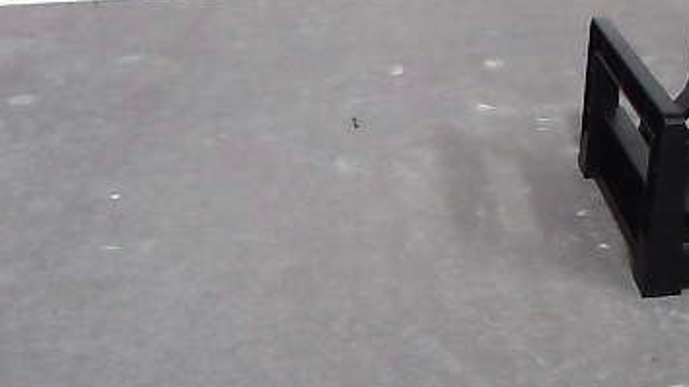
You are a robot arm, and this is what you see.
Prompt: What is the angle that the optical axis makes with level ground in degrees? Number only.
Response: 29

